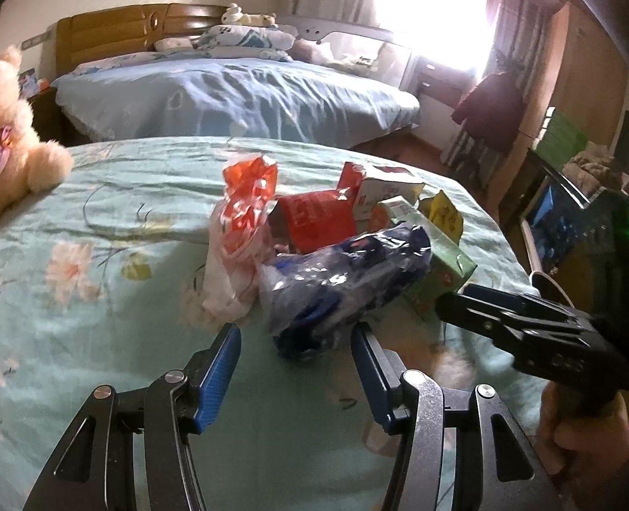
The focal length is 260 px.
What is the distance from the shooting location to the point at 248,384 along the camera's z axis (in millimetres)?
119

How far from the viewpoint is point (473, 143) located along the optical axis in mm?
1894

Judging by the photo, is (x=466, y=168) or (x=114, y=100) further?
(x=466, y=168)

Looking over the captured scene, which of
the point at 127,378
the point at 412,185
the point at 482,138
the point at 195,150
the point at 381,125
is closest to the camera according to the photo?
the point at 127,378

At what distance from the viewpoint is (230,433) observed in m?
0.10

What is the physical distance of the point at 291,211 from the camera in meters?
0.15

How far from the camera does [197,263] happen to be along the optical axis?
163mm

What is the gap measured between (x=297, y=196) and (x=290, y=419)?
12.9 centimetres

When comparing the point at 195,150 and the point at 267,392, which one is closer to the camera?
the point at 267,392

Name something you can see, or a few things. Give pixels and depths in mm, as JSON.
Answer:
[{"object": "red-and-white plastic bag", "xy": [238, 220], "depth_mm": 142}, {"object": "white-and-red box", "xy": [385, 187], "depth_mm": 224}, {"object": "blue cover", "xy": [238, 95], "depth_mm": 389}, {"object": "green box", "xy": [440, 271], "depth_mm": 157}, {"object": "teal floral bedspread", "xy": [96, 237], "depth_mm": 152}, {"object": "red carton", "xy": [318, 220], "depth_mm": 156}]

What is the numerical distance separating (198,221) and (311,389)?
0.15 meters

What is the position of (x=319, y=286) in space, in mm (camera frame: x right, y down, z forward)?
(2, 13, 109)

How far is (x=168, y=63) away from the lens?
2.874ft

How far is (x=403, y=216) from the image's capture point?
0.598 ft

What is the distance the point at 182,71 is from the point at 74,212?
40.3cm

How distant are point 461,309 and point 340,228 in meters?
0.09

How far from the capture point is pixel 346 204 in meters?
0.17

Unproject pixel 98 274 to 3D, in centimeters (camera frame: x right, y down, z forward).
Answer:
(-14.7, 1.2, 13.3)
